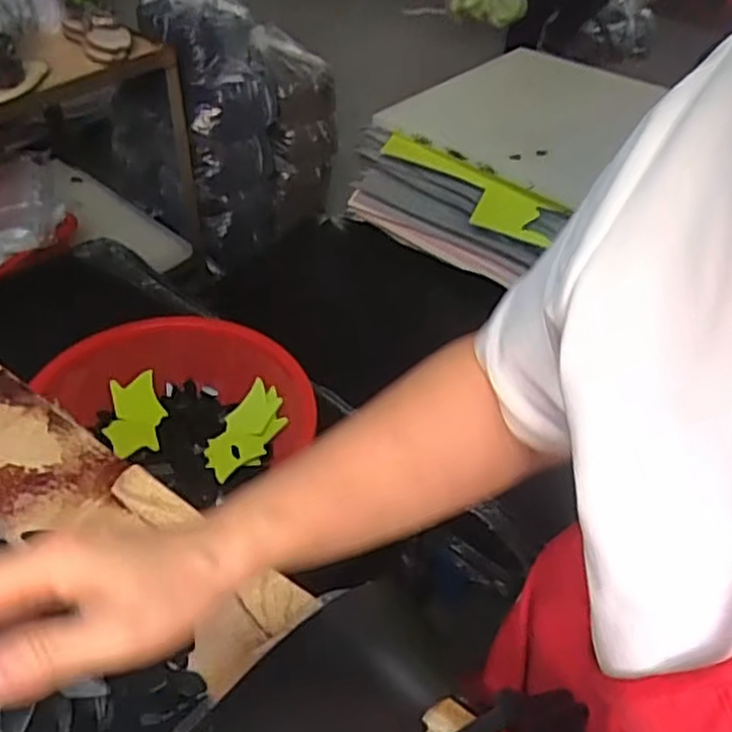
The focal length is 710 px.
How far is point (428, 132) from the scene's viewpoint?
1.67 meters

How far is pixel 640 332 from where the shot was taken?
0.800ft

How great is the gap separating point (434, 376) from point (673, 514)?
0.18m

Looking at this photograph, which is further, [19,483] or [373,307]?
[373,307]

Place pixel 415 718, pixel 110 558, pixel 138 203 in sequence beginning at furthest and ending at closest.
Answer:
pixel 138 203, pixel 415 718, pixel 110 558

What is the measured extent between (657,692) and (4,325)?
1315 millimetres

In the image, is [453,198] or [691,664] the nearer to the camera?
[691,664]

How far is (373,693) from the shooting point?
16.00 inches

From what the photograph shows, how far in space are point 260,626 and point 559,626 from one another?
0.20m

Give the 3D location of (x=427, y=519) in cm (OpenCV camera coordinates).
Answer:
(3.4, 8.6, 39.9)

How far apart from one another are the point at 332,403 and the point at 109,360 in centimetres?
35.3

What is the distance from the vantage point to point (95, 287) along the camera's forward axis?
1329 mm

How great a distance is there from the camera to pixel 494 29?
2448mm

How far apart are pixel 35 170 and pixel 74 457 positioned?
137.5cm

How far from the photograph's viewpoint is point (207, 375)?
44.15 inches

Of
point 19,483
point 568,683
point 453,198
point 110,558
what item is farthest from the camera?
point 453,198

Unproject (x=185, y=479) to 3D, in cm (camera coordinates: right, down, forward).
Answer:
(-25.4, 16.0, 100.6)

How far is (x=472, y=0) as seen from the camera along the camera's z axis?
246.3 centimetres

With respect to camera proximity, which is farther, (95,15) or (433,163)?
(433,163)

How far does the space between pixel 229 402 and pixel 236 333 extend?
11.9 cm

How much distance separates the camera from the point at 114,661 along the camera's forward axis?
0.28 m

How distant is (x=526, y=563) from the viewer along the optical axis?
1.26 meters

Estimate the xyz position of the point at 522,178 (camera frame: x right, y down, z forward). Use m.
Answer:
(0.343, -0.411, 1.565)
